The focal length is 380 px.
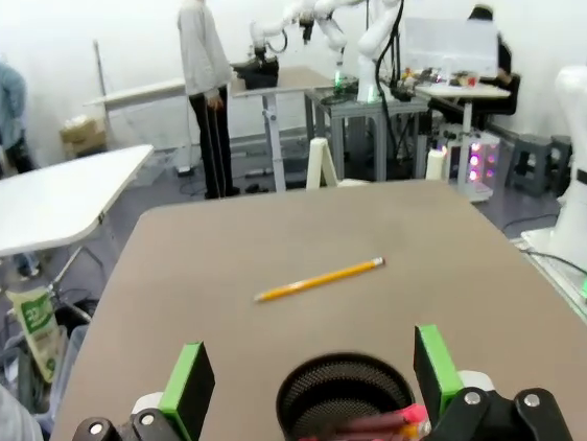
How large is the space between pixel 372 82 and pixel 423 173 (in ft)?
2.328

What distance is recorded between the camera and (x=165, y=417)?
100mm

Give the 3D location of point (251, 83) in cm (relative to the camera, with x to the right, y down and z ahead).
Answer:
(-23.8, -76.6, 201.1)

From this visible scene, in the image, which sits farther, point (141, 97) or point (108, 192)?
point (141, 97)

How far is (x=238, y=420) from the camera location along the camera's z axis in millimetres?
303

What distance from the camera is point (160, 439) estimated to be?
88 millimetres

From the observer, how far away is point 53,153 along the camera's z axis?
12.311ft

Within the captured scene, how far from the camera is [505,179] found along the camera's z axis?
9.139 ft

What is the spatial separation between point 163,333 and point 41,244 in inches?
17.15

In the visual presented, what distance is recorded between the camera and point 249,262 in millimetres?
522

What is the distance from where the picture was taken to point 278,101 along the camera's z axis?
382.2cm

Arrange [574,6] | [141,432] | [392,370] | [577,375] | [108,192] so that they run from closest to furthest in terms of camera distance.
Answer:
[141,432] < [392,370] < [577,375] < [108,192] < [574,6]

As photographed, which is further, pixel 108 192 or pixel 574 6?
pixel 574 6

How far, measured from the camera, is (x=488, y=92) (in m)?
1.999

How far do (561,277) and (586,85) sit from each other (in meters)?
0.373

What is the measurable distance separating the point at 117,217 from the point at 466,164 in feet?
8.610

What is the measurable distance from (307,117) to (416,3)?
1.735m

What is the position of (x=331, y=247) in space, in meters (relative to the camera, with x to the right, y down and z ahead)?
(0.055, 0.038, 0.541)

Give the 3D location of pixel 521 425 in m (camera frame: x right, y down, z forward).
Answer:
(0.060, 0.054, 0.077)

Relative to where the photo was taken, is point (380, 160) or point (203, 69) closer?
point (203, 69)

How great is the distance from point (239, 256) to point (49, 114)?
165.86 inches

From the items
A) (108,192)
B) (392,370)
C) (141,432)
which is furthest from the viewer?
(108,192)

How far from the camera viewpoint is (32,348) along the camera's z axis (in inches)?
51.06
